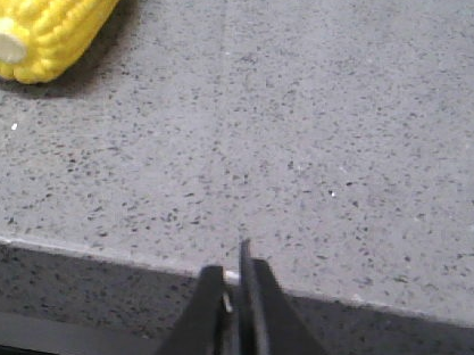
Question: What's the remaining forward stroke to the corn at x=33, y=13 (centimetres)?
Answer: Approx. 13.4 cm.

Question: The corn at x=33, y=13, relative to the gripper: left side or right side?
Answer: Pretty sure it's left.

